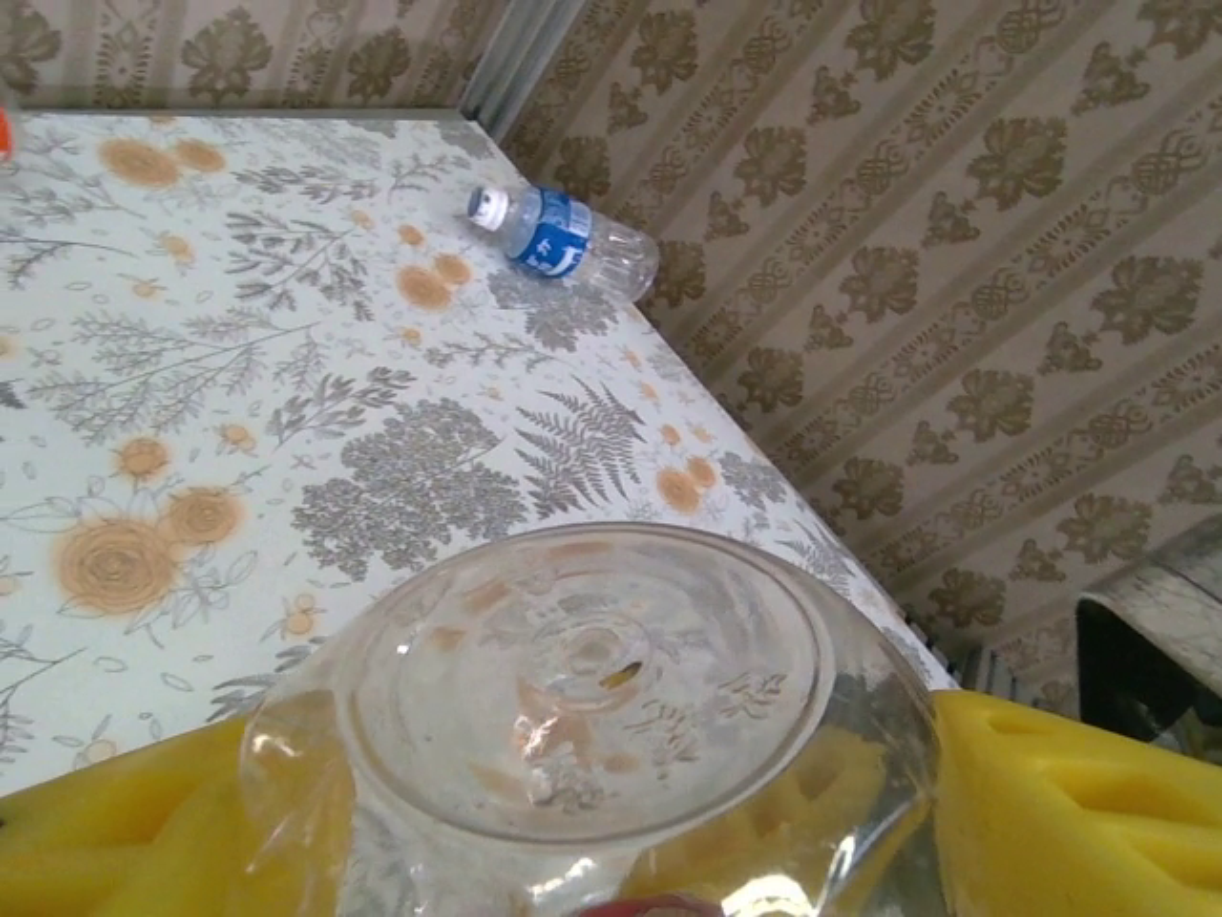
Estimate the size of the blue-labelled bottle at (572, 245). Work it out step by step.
Physical size ≈ 17.0 cm
Edges: (471, 195), (649, 283)
Apparent size = sqrt((649 - 471)^2 + (283 - 195)^2) = 199 px
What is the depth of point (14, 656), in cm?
27.5
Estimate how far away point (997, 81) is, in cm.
54.5
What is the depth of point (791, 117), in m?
0.624
